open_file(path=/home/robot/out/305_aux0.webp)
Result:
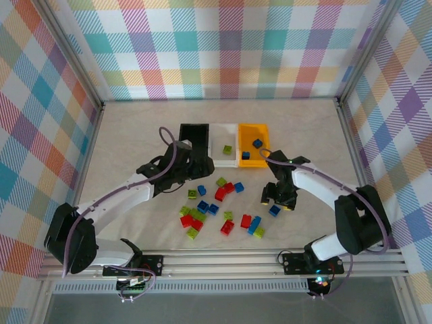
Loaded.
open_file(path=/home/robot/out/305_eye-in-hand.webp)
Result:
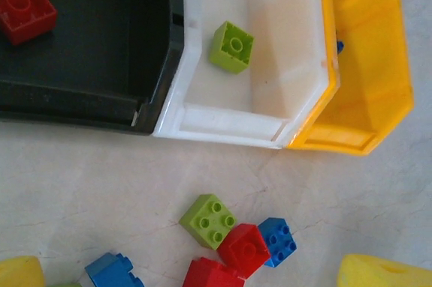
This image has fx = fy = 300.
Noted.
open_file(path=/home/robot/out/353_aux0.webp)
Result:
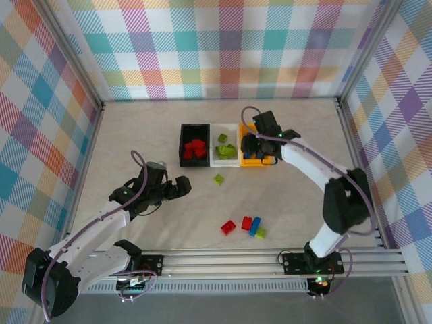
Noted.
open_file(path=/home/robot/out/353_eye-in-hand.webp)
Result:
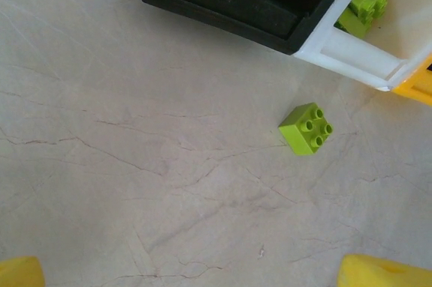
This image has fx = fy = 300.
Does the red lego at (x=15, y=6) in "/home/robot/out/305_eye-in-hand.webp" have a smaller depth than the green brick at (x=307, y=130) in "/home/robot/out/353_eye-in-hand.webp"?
Yes
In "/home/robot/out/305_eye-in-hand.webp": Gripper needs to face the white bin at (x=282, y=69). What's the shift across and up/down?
3.2 inches to the right; 1.2 inches up
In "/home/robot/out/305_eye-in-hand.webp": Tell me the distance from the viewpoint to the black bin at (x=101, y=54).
Approx. 8.8 inches
